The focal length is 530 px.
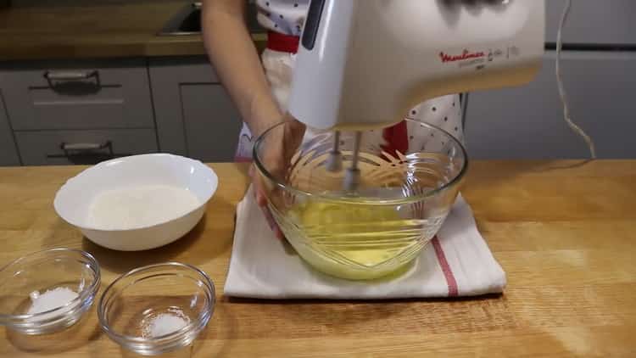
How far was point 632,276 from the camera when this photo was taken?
2.05ft

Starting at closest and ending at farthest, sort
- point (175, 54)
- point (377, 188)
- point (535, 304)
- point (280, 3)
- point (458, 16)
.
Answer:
1. point (458, 16)
2. point (535, 304)
3. point (377, 188)
4. point (280, 3)
5. point (175, 54)

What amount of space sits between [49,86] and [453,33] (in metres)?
1.42

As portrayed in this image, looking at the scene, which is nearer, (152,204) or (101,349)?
(101,349)

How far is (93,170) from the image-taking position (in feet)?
2.40

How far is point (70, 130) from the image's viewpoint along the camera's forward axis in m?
1.65

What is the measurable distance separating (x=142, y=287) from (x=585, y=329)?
0.48 m

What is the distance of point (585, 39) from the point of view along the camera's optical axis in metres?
1.42

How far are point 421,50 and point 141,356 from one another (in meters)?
0.38

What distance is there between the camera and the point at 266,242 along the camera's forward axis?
26.5 inches

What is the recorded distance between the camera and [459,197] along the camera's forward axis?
2.53ft

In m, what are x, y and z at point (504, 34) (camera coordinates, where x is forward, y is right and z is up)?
(0.50, 0.17, 0.13)

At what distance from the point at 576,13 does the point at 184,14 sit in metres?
1.19

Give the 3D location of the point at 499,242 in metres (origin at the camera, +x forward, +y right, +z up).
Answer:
(0.69, 0.23, -0.08)

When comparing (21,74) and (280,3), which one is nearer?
(280,3)

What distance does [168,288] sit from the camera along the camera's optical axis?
0.60 metres

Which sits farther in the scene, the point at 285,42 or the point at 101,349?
the point at 285,42

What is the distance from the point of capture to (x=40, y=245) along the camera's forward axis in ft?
2.21

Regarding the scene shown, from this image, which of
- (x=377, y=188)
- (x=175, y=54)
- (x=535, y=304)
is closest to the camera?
(x=535, y=304)

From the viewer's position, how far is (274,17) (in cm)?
96

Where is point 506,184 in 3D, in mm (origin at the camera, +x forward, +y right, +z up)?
(816, 288, -8)

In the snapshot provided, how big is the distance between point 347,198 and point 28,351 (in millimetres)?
352

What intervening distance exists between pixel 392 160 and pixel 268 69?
0.36 metres
